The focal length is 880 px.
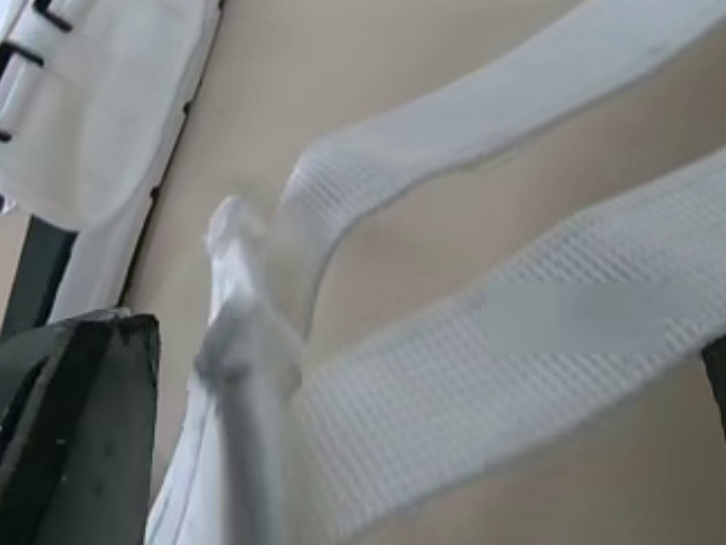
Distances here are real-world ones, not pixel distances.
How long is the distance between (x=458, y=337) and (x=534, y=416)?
12 millimetres

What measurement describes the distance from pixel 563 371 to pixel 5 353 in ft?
0.17

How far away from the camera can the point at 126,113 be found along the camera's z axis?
1.006 ft

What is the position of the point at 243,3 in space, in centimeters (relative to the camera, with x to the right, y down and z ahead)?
(-4.2, -9.5, 30.5)

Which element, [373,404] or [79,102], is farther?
[79,102]

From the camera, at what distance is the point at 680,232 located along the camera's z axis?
95mm

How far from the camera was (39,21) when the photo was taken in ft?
0.93

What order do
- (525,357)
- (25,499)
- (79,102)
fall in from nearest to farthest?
(25,499) → (525,357) → (79,102)

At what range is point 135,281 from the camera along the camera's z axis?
33.6 cm

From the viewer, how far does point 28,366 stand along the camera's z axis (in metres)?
0.07

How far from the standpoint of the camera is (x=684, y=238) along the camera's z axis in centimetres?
9.4

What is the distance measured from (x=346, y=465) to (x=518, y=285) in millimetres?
26

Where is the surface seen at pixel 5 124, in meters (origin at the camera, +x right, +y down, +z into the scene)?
(-0.118, -0.049, 0.284)

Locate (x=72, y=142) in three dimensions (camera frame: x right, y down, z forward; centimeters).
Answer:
(-10.0, -4.5, 29.9)

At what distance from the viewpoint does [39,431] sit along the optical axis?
0.215 feet

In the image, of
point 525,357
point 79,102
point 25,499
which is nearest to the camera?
point 25,499

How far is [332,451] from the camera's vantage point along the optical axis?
9.0 centimetres

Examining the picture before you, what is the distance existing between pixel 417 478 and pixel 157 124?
251mm

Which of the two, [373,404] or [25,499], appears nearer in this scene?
[25,499]

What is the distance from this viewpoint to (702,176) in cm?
10.2

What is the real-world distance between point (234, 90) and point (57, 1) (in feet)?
0.21

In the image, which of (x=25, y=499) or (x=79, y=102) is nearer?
(x=25, y=499)

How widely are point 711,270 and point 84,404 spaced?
0.06 m
